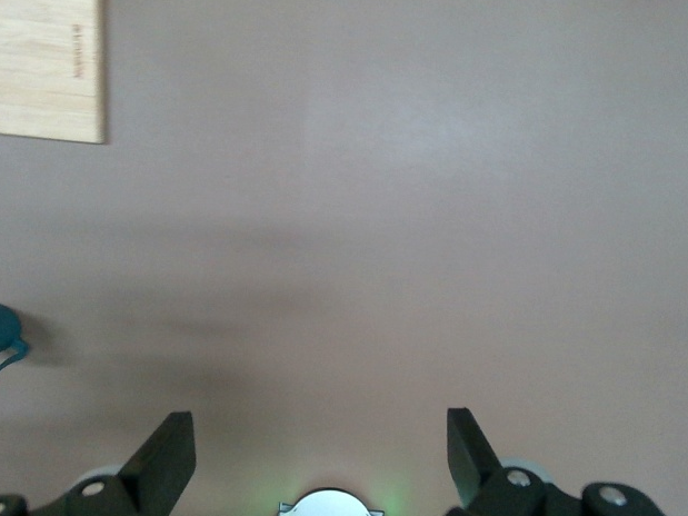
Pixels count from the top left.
### In this picture, how far from the camera is pixel (431,146)? Answer in a sentence.
Pixel (431,146) lies at roughly 62.7 cm from the camera.

### how far away is the cup near (6,334) from the camera in this shot
Answer in a sentence.
Seen from the camera, the cup near (6,334) lies at a depth of 66.2 cm.

### What distance separates pixel (399,268) from the camera? Answer in a sentence.
In camera coordinates, pixel (399,268) has a depth of 66.6 cm.

### Estimate the distance that separates pixel (431,146) and the cup near (6,334). Answer in a sentence.
distance from pixel (431,146) to the cup near (6,334) is roughly 70.5 cm

### What distance separates pixel (655,37) from the camera? Answer in a sentence.
Pixel (655,37) appears at a camera distance of 58.9 cm.

### Quick check: how far is pixel (655,37) from pixel (654,495)? Answer in a sentence.
The distance of pixel (655,37) from pixel (654,495) is about 74.9 cm.

### How far away does pixel (564,134) sit from the point where this was shot? Answer in a sentence.
Pixel (564,134) sits 61.9 cm from the camera.

